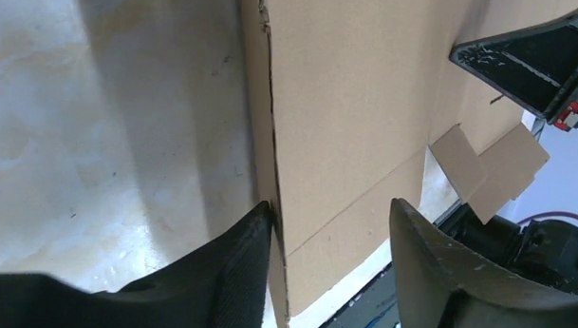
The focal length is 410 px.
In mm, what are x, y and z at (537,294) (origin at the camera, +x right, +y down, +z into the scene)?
(40, 21, 62)

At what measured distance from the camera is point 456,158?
349 mm

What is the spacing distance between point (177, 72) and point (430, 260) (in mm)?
109

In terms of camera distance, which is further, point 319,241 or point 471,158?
point 471,158

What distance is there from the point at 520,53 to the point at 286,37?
185 mm

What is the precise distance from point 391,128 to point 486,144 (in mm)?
223

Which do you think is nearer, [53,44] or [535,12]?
[53,44]

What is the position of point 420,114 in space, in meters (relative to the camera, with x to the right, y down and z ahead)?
(0.101, -0.037, 0.303)

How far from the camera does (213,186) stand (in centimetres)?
18.6

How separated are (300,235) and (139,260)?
10.0cm

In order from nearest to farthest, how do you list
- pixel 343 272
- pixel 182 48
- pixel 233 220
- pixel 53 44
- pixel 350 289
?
pixel 53 44
pixel 182 48
pixel 233 220
pixel 343 272
pixel 350 289

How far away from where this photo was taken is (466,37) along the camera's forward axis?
0.307m

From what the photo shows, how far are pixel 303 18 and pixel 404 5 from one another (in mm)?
82

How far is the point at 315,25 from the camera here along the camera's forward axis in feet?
0.608

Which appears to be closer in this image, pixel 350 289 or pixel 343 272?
pixel 343 272

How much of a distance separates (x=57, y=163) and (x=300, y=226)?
0.457 feet

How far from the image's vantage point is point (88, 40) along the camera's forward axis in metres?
0.127

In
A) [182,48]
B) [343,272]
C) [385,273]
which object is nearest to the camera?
[182,48]

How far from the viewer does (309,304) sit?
0.296 metres

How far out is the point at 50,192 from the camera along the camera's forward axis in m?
0.138

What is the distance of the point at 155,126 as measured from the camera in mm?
154

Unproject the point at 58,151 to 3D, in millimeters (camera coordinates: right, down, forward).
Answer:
(-71, -4, 134)

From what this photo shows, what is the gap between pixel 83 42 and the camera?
126 millimetres
